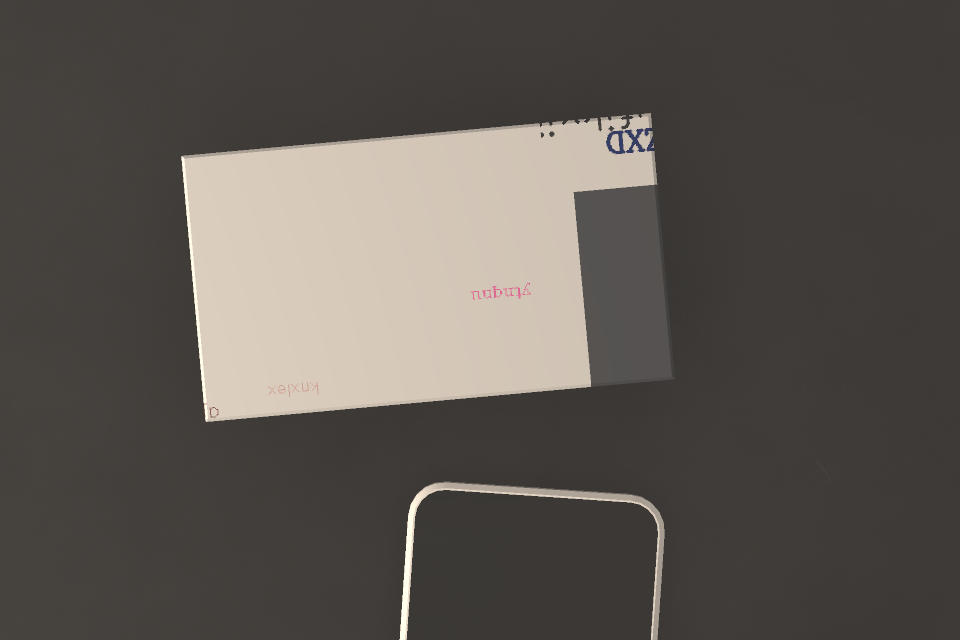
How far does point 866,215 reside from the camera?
712 millimetres

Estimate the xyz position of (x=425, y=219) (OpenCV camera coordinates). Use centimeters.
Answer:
(-1.4, -2.5, 63.3)

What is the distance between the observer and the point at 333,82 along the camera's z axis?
0.712 metres

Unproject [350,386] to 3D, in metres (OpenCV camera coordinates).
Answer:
(-0.033, 0.017, 0.633)

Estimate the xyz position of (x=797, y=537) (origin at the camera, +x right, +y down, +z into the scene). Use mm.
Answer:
(91, 62, 712)

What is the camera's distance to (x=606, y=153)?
24.93 inches

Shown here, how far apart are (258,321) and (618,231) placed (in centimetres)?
9.4

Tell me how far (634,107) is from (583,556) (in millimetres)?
128

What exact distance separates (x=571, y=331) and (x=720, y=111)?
0.363 feet

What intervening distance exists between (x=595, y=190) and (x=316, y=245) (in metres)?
0.072

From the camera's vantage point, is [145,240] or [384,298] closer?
[384,298]

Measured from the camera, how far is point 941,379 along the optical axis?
0.712 meters

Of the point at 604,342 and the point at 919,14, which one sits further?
the point at 919,14

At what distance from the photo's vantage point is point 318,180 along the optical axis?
63.3 cm

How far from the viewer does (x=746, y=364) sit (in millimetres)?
712

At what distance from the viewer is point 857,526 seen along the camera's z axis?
28.03 inches

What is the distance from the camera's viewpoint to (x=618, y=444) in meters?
0.712

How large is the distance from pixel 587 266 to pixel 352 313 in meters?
0.061

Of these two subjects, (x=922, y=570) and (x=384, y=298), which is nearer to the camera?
(x=384, y=298)

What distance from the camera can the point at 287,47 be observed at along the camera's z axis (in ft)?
2.337

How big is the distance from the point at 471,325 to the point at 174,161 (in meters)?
0.125
